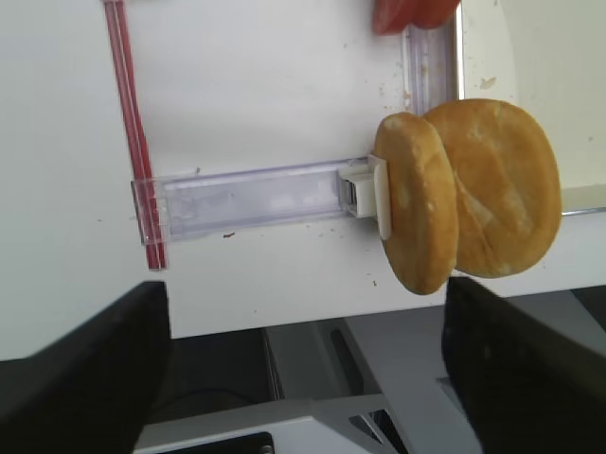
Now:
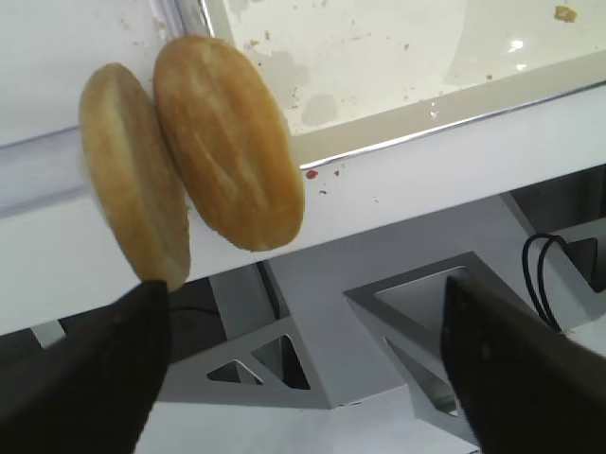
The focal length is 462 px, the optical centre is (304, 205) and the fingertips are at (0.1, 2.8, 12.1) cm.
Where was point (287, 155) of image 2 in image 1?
[559, 190]
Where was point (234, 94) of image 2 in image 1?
[522, 138]
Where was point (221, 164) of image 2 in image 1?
[479, 195]
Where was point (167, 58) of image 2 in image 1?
[442, 113]
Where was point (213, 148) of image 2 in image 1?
[475, 182]
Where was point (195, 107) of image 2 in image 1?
[467, 149]
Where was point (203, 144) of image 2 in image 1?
[460, 180]
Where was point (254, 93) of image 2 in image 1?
[541, 139]
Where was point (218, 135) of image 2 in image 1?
[487, 171]
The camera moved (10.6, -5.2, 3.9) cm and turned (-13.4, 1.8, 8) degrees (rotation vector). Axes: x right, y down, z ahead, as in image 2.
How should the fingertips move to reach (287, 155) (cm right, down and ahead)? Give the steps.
Same point in image 1: (559, 190)
Lens distortion: small
Without the rotation = (559, 190) rotated by (13.4, -1.8, -8) degrees = (539, 44)
Parallax in x = 539 - 287 = 252 px
Pixels from centre = 539 - 304 = 235 px
Depth = (focal length * move right - pixels from centre * move ahead) / parallax = (462 * 10.6 - 235 * 3.9) / 252 = (4897.2 - 916.5) / 252 = 3980.7 / 252 = 15.8 cm
Right of the camera = (x - centre x) * depth / focal length = (287 - 304) * 15.8 / 462 = -0.6 cm
Down from the camera = (y - centre y) * depth / focal length = (155 - 205) * 15.8 / 462 = -1.7 cm
Offset = (right, down, depth) - fingertips = (-0.6, -1.7, 15.8) - (0.1, 2.8, 12.1) = (-0.7, -4.5, 3.7) cm
Between the fingers? no
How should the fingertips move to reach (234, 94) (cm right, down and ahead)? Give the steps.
Same point in image 1: (522, 138)
Lens distortion: small
Without the rotation = (522, 138) rotated by (13.4, -1.8, -8) degrees = (500, -8)
Parallax in x = 500 - 234 = 266 px
Pixels from centre = 500 - 304 = 196 px
Depth = (focal length * move right - pixels from centre * move ahead) / parallax = (462 * 10.6 - 196 * 3.9) / 266 = (4897.2 - 764.4) / 266 = 4132.8 / 266 = 15.5 cm
Right of the camera = (x - centre x) * depth / focal length = (234 - 304) * 15.5 / 462 = -2.3 cm
Down from the camera = (y - centre y) * depth / focal length = (94 - 205) * 15.5 / 462 = -3.7 cm
Offset = (right, down, depth) - fingertips = (-2.3, -3.7, 15.5) - (0.1, 2.8, 12.1) = (-2.4, -6.5, 3.4) cm
Between the fingers? no
